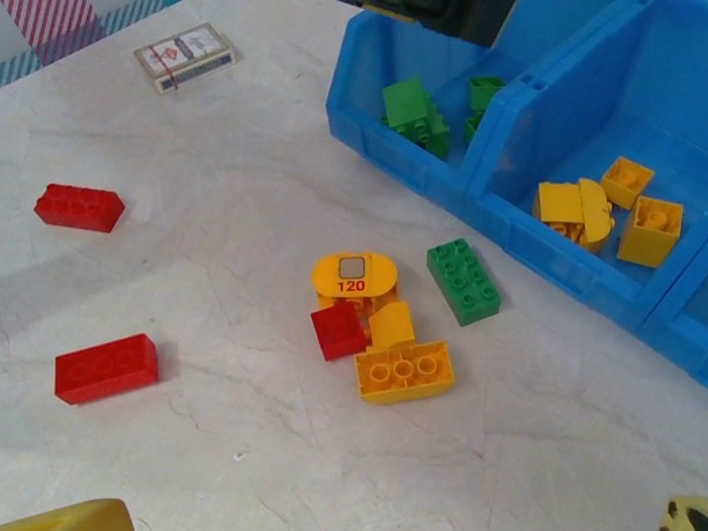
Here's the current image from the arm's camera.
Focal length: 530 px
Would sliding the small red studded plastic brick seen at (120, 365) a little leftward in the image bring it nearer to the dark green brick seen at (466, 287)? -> No.
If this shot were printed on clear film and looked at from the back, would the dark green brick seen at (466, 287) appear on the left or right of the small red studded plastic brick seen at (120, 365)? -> Left.
